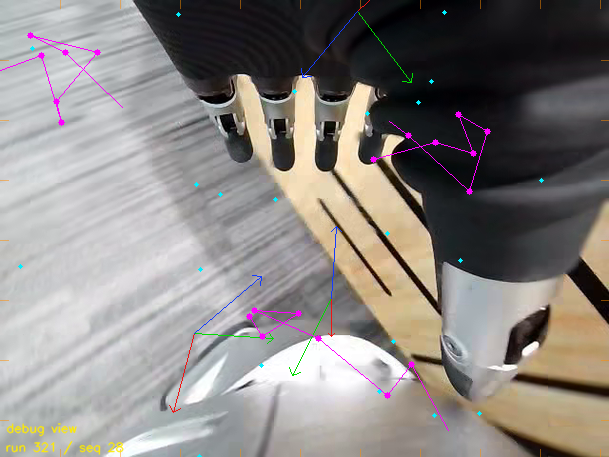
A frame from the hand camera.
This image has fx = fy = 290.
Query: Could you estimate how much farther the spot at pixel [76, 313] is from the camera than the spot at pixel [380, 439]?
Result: Approximately 414 mm.
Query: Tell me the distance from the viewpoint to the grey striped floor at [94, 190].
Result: I'd say 640 mm.
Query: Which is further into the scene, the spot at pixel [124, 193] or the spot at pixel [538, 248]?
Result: I'd go with the spot at pixel [124, 193].
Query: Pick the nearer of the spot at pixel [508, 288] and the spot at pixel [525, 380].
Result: The spot at pixel [508, 288] is the nearer one.
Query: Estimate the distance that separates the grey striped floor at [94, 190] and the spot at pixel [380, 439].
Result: approx 744 mm
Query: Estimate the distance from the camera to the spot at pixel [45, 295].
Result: Estimated at 556 mm.
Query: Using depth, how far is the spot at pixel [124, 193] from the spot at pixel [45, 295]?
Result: About 249 mm.
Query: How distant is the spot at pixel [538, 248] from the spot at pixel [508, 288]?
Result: Best guess: 14 mm.
